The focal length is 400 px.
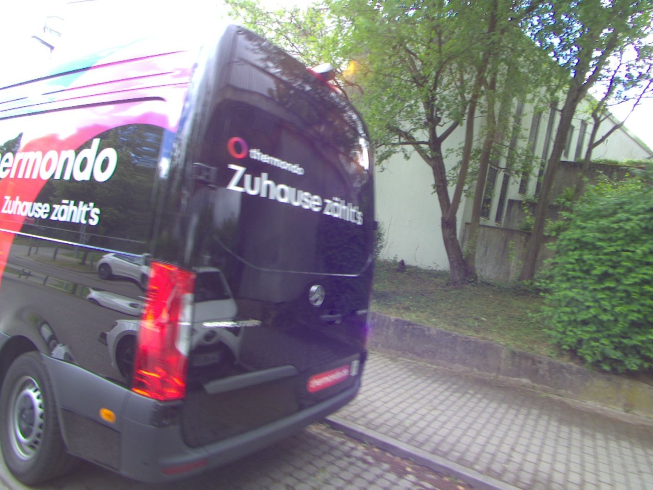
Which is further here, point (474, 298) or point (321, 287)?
point (474, 298)

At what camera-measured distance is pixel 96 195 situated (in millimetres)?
2212

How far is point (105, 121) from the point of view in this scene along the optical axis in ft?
7.45

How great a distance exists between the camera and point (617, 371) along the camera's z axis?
4.93m

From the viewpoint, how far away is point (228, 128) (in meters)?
1.92

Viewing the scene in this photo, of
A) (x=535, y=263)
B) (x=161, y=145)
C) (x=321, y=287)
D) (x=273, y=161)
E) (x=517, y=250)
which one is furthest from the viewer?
(x=517, y=250)

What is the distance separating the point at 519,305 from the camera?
707 centimetres

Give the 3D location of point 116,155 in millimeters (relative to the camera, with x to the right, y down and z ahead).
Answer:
(-1088, -447, 2168)

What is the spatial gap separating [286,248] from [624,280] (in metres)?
4.50

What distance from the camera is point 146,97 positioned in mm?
2100

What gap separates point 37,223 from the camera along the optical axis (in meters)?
2.44

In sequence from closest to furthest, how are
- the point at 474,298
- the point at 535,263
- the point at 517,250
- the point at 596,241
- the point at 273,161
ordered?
1. the point at 273,161
2. the point at 596,241
3. the point at 474,298
4. the point at 535,263
5. the point at 517,250

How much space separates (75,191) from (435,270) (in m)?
9.15

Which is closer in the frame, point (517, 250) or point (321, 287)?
point (321, 287)

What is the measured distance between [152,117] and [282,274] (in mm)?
980

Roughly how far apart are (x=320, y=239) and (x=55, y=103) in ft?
6.12

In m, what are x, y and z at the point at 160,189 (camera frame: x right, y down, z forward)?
(-0.73, -0.23, 1.82)

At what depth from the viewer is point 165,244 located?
1731mm

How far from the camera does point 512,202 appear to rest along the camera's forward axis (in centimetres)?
1114

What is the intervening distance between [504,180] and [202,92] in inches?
427

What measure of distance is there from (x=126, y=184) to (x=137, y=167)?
0.23 metres

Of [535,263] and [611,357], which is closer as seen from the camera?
[611,357]

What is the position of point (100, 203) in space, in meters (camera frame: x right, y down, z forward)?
(-1.17, -0.20, 2.16)
